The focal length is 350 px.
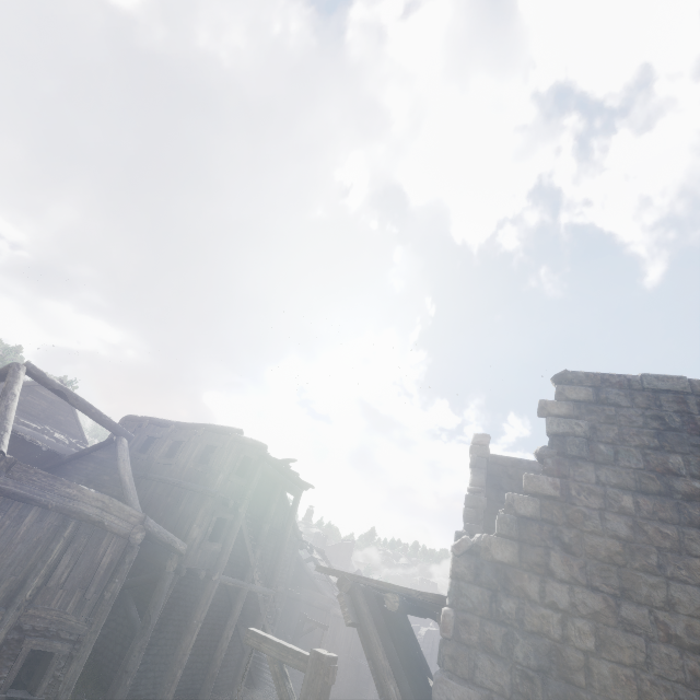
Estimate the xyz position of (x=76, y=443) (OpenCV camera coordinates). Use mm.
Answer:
(-19289, 6584, 24641)

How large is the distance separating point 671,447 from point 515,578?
12.1 ft

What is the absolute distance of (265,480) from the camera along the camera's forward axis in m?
21.4

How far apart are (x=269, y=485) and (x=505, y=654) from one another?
18.5 meters

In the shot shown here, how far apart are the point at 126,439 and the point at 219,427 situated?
155 inches

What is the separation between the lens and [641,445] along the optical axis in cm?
646

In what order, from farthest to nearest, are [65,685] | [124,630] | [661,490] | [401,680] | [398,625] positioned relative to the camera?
[124,630]
[65,685]
[398,625]
[401,680]
[661,490]

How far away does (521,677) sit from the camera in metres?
5.11

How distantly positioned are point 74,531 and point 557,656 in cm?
1224

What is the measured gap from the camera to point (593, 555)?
225 inches

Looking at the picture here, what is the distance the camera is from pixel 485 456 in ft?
35.9

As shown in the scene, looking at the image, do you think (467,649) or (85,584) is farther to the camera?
(85,584)

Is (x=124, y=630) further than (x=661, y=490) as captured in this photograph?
Yes

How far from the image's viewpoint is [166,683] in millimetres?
12961

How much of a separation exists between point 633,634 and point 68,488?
43.5ft

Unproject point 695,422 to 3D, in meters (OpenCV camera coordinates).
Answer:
(6.35, 1.34, 6.44)

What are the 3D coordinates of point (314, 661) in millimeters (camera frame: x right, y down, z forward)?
(-481, 4213, 4738)

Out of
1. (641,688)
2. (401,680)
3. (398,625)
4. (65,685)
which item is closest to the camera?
(641,688)

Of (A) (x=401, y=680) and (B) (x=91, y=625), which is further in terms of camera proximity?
(B) (x=91, y=625)

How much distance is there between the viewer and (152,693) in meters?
14.7

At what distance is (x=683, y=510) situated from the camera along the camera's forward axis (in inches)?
226

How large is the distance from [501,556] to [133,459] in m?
18.5

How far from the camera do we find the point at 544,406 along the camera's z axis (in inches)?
289
